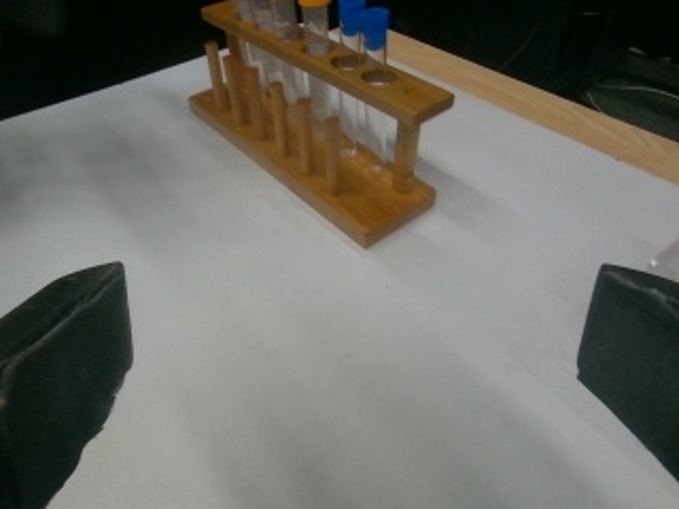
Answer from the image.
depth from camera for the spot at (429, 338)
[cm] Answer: approx. 25.8 centimeters
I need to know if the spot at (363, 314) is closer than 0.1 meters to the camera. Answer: no
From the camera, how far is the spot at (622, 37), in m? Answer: approx. 1.659 meters
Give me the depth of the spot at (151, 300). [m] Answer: approx. 0.273 meters
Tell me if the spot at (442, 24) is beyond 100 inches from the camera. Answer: no
